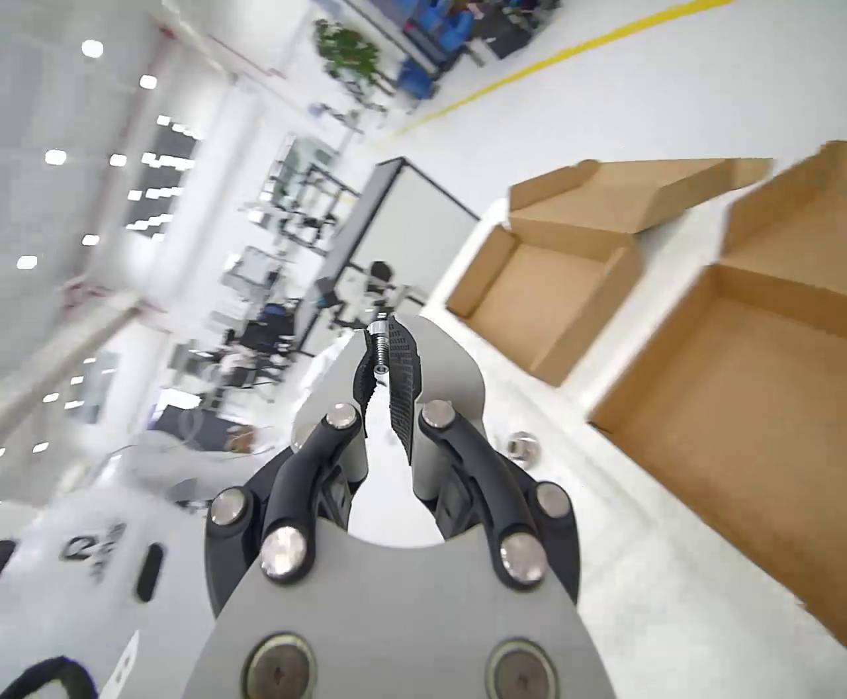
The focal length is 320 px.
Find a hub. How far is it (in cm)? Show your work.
Position in the image: (523, 445)
Endpoints: (508, 437), (539, 459)
Size in pixels = √((539 - 508)² + (459 - 437)²) = 38 px
True size ≈ 5.3 cm
Depth = focal length × true size / size in pixels = 320 × 5.3 / 38 = 44.6 cm
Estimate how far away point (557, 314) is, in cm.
53.0
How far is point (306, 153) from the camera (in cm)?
530.7
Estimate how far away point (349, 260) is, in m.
1.039
